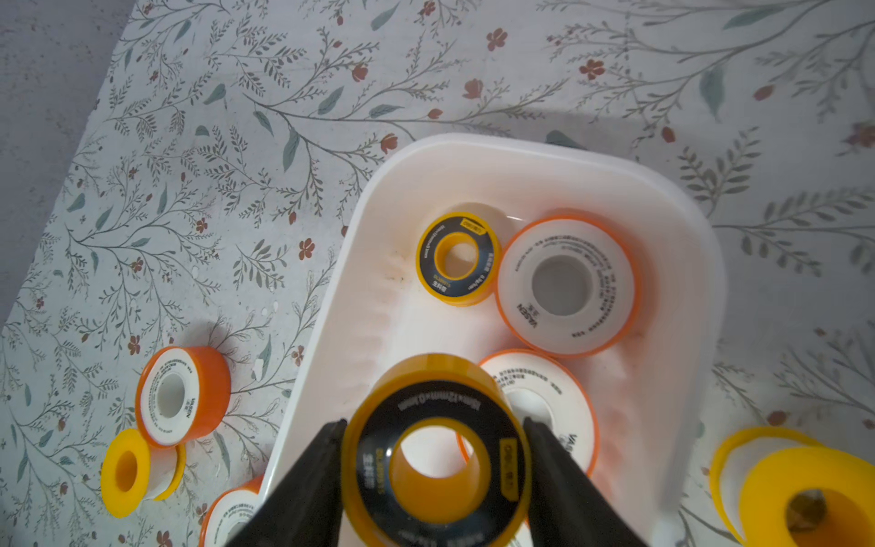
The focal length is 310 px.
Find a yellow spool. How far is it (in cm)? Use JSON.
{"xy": [405, 508], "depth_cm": 8.0}
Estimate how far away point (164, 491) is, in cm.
25.5
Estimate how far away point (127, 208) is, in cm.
34.2
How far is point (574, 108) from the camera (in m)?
0.21
